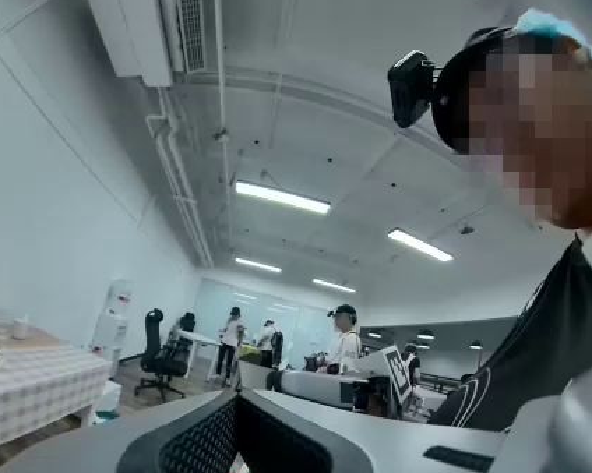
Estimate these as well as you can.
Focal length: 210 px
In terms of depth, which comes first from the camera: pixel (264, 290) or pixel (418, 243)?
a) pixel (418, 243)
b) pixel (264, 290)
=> a
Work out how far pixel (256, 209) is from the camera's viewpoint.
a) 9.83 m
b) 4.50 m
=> b
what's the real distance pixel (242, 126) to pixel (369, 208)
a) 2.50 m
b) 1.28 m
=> a
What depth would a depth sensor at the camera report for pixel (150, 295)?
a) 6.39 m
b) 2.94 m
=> b
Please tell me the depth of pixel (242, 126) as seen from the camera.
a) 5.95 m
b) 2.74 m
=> b
